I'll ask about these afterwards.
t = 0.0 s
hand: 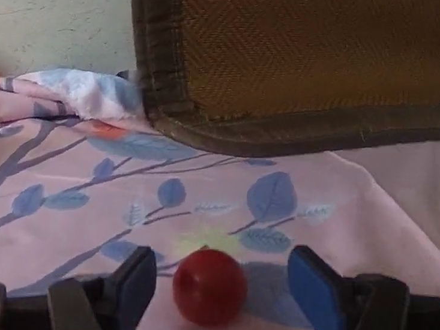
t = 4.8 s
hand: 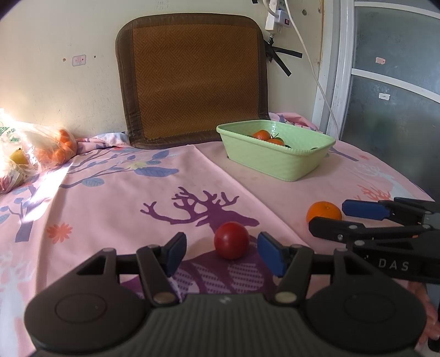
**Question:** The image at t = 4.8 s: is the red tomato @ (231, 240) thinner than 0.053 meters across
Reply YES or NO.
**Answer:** YES

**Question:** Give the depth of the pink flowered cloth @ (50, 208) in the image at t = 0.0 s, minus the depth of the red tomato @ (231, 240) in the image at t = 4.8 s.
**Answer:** 0.070 meters

